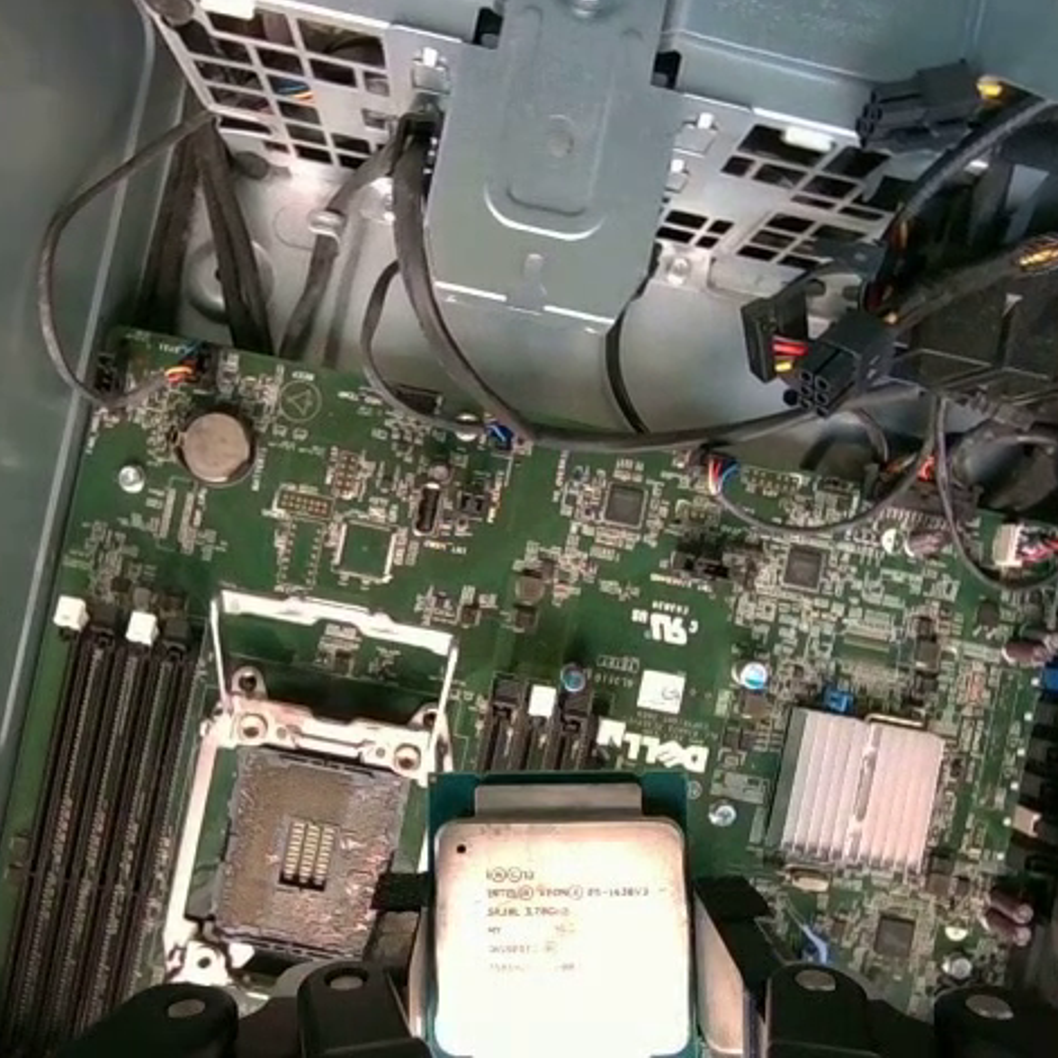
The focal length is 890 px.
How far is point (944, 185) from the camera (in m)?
0.201
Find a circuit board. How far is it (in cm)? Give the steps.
Location: (595, 563)
Edges: (163, 393), (1012, 805)
Size in the image = √((1012 − 163)² + (805 − 393)²) = 944 px
Actual size ≈ 29.0 cm
Depth = focal length × actual size ÷ size in the image = 890 × 29.0 ÷ 944 = 27.3 cm
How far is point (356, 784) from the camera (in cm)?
26.3
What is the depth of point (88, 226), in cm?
24.2
